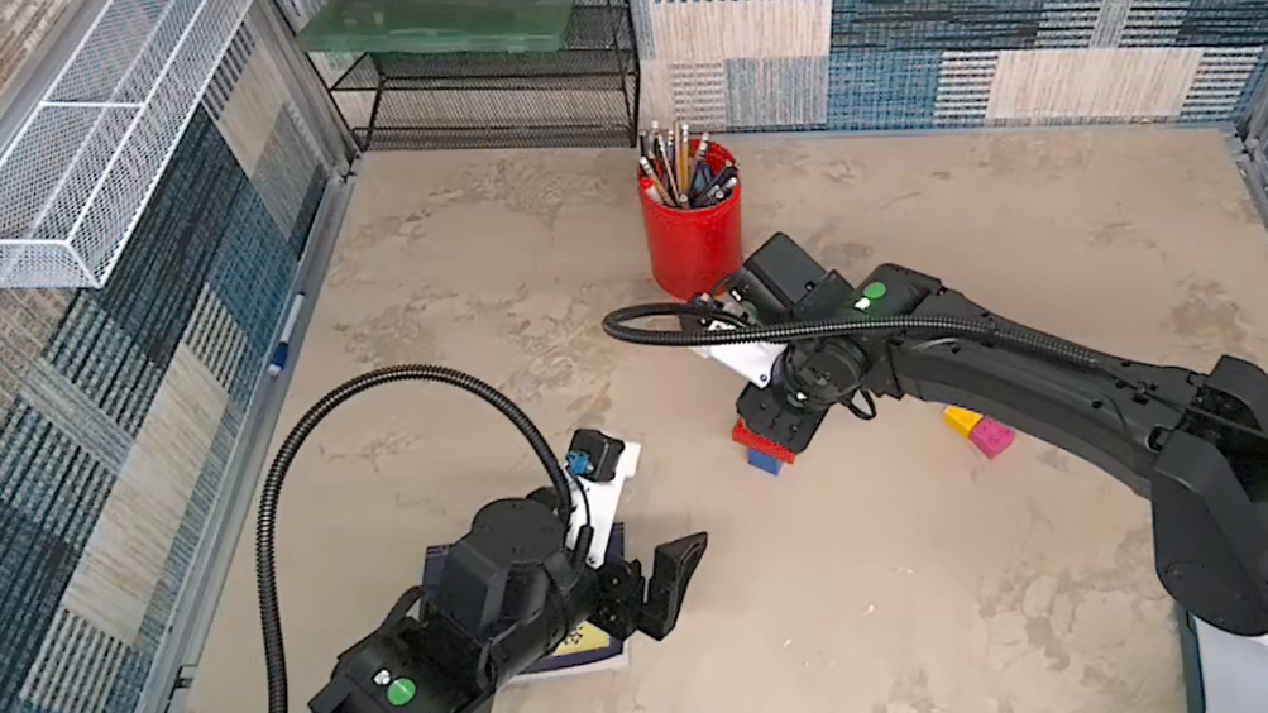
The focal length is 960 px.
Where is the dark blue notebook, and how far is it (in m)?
(589, 641), 0.826 m
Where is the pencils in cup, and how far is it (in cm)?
(679, 168), 102.3 cm
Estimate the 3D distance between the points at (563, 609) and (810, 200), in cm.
62.3
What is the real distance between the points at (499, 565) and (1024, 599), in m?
0.510
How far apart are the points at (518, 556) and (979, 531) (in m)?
0.492
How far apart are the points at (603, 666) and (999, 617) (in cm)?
35.1
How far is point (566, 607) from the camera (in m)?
0.664
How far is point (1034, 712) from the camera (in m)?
0.810
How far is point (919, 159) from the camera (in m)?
1.222
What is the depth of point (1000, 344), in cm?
58.2
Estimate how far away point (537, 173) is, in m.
1.206
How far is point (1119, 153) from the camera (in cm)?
123.0
